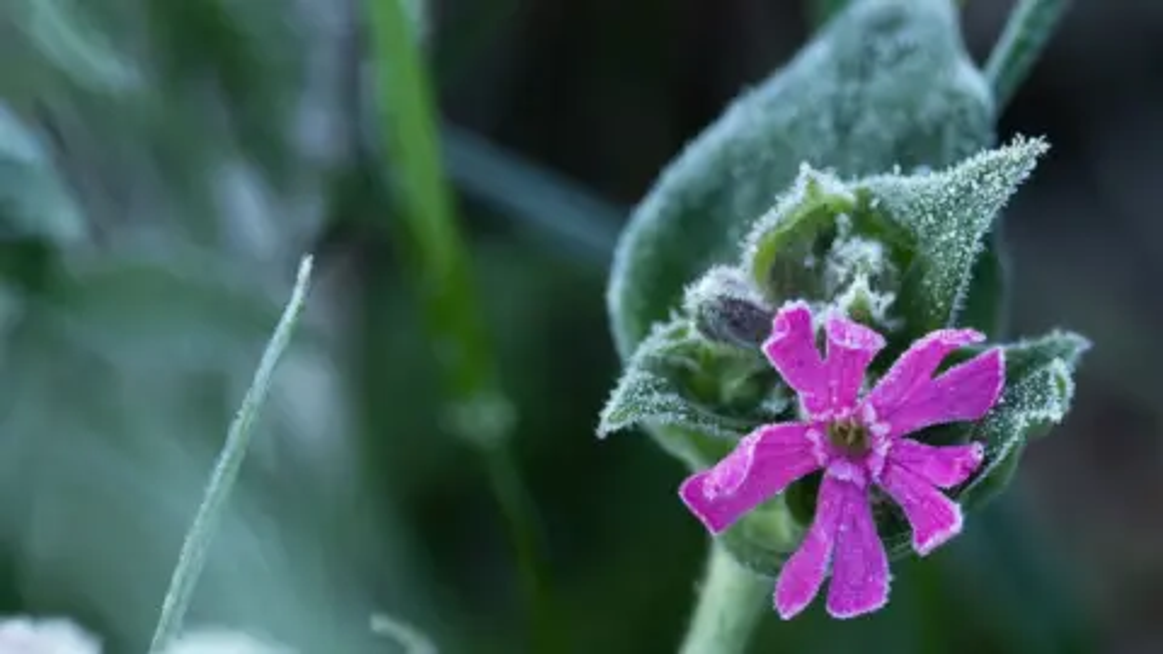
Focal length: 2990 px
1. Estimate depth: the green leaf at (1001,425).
approximately 0.201 metres
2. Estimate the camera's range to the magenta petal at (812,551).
approximately 0.186 metres
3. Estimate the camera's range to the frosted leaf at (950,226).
approximately 0.204 metres
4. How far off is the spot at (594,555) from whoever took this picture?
approximately 0.301 metres
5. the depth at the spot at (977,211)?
approximately 0.200 metres
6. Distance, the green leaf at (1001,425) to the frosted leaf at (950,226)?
approximately 0.014 metres
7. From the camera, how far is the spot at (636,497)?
approximately 0.303 metres
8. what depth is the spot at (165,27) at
approximately 0.274 metres
